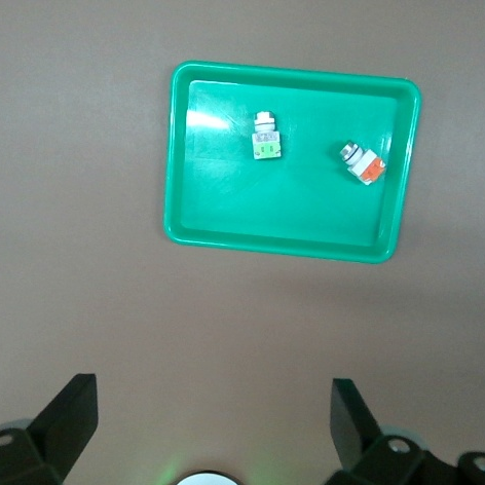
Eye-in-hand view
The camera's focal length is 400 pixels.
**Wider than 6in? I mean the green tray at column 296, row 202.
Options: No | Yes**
Yes

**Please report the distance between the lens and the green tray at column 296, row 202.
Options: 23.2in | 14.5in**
23.2in

